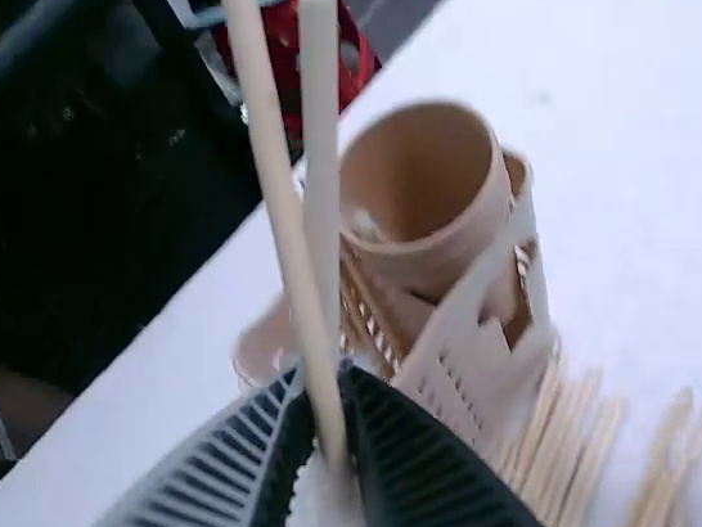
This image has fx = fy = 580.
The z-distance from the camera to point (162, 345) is 0.464 meters.
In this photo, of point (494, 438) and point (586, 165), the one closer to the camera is point (494, 438).
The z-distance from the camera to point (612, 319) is 0.350 meters.
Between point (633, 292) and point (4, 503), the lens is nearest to point (633, 292).
